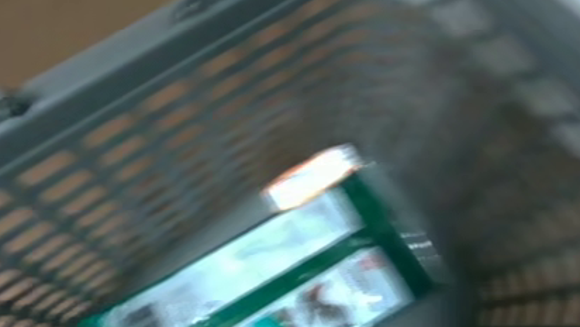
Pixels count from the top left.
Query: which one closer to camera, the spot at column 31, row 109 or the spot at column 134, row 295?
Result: spot at column 31, row 109
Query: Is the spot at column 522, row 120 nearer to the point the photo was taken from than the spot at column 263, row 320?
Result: Yes
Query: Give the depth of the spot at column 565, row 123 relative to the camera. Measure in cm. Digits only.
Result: 25.6
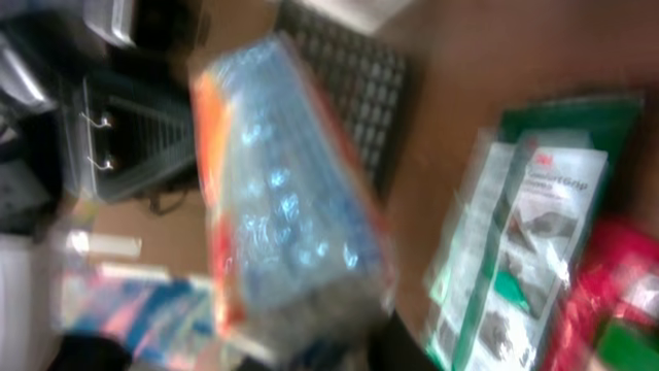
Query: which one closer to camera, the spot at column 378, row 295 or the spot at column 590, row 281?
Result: spot at column 378, row 295
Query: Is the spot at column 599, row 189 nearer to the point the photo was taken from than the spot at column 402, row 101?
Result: Yes
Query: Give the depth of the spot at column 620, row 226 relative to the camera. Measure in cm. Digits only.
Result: 24.9
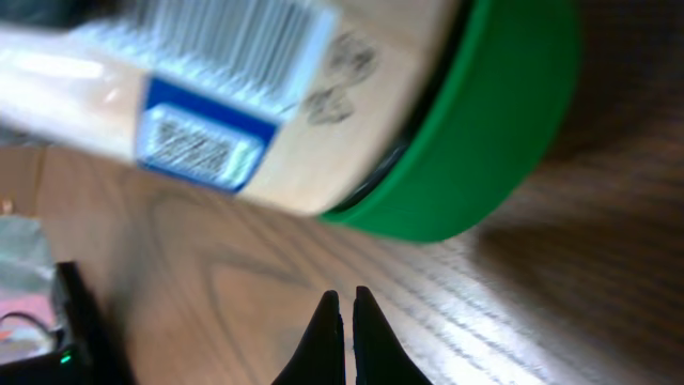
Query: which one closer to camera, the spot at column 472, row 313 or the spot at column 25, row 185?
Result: spot at column 472, row 313
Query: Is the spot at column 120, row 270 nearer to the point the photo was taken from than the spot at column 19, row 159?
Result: Yes
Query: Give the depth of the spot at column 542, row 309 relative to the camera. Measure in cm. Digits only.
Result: 10.5
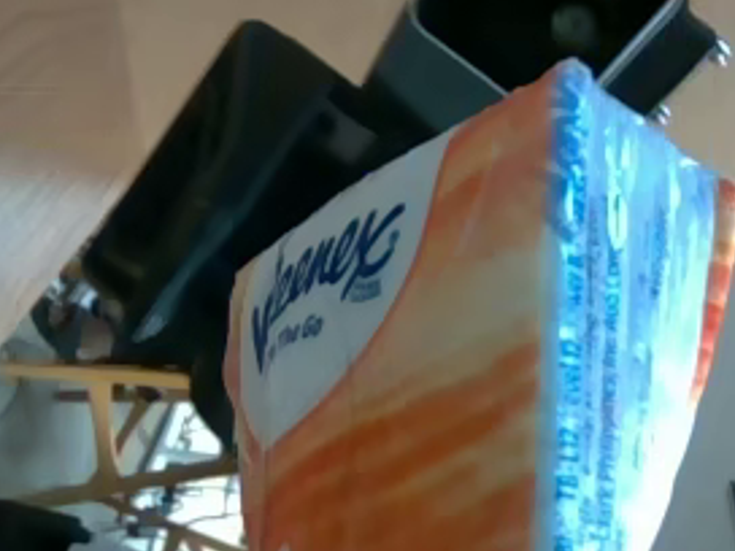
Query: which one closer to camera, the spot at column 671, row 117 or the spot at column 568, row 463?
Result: spot at column 568, row 463
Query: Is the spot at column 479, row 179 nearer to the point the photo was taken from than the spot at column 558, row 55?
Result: Yes
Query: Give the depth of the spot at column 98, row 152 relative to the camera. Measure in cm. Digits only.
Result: 85.3
